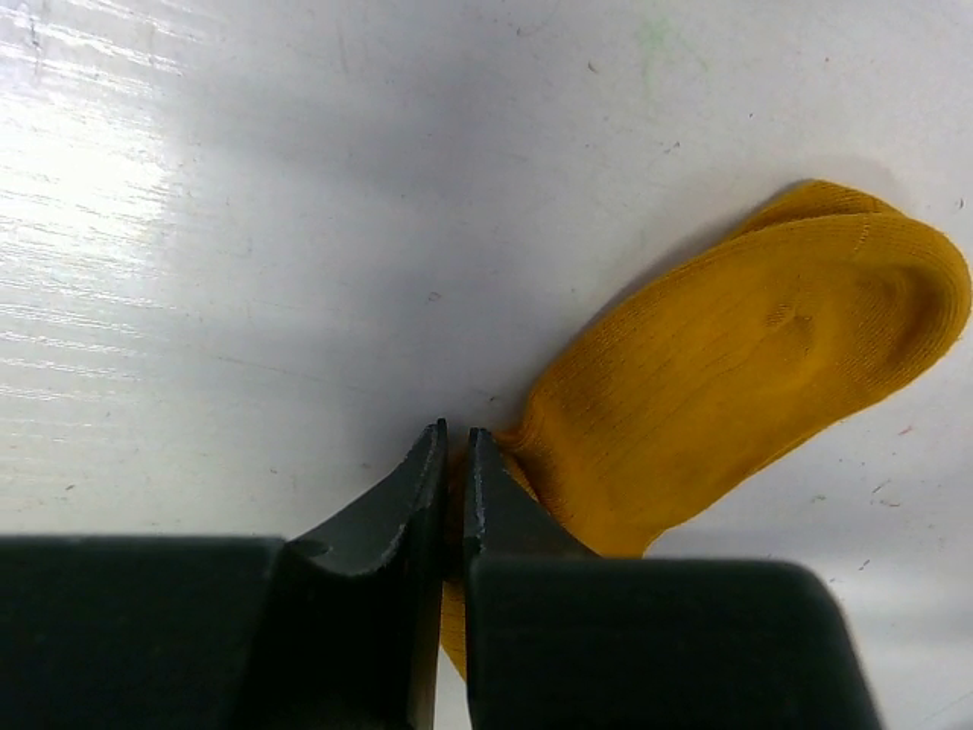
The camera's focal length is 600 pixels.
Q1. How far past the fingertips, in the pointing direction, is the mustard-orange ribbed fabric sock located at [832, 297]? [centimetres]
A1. 3.2 centimetres

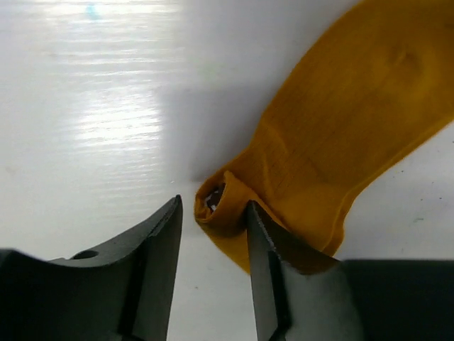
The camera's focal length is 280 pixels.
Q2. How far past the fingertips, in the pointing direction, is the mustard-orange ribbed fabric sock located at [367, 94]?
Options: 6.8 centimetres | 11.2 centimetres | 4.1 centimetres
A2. 4.1 centimetres

